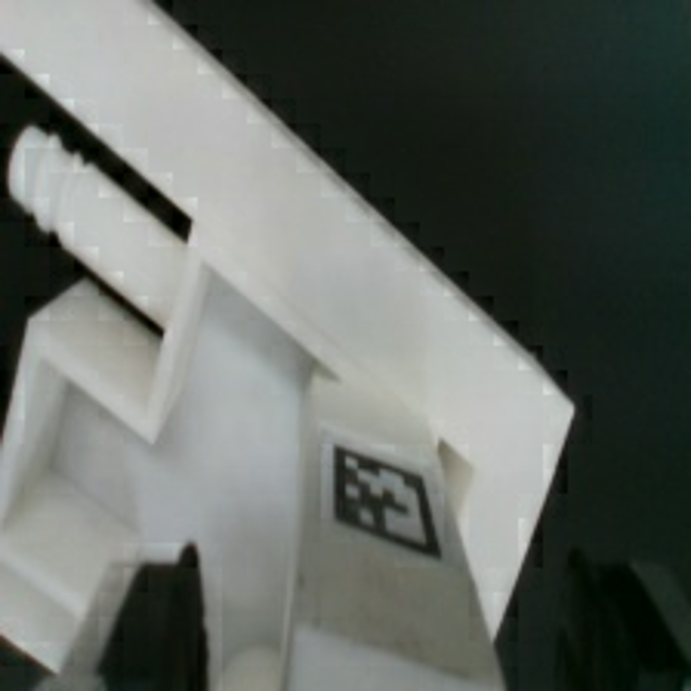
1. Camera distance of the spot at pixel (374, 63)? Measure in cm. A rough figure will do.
About 14 cm.
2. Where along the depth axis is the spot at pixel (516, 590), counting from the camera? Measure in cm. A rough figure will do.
It's about 17 cm away.
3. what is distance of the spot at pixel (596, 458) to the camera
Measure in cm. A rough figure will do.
It's roughly 16 cm from the lens.
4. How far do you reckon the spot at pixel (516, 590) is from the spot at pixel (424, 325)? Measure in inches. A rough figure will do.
Approximately 3 in.
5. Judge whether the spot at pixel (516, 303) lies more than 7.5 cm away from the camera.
yes
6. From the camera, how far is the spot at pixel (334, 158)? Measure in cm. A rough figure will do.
15 cm, roughly.
